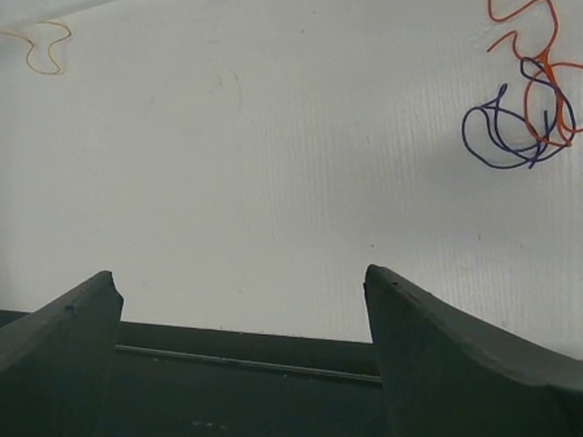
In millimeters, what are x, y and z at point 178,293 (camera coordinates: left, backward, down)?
(113, -502, 75)

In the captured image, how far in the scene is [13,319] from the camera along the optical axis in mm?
623

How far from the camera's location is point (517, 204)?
36.5 cm

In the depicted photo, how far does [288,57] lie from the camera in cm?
41.2

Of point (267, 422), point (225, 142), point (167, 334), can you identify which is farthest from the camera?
point (167, 334)

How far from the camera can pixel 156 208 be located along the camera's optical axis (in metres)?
0.494

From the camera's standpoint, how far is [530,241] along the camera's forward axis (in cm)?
36.6

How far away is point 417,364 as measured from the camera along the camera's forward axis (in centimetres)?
11.0

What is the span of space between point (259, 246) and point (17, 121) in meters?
0.331

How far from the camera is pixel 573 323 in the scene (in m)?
0.365

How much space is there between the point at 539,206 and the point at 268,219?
20.8cm

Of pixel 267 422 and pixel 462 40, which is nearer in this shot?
pixel 462 40

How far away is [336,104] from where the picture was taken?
0.403 metres

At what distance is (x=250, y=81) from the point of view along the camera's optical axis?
0.429m

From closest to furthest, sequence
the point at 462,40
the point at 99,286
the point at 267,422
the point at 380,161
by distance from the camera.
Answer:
1. the point at 99,286
2. the point at 462,40
3. the point at 380,161
4. the point at 267,422

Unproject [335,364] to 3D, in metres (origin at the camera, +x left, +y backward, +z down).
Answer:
(-0.037, -0.447, 0.127)

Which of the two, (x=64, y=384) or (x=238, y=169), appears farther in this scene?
(x=238, y=169)

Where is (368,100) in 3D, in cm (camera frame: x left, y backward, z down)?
(-5.8, -39.2, -9.0)

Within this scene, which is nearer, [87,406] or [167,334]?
[87,406]

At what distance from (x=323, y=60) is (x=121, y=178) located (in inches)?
9.40

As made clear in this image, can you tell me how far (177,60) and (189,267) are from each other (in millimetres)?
195

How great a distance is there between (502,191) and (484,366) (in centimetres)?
31.3

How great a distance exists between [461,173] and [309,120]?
12.4 cm
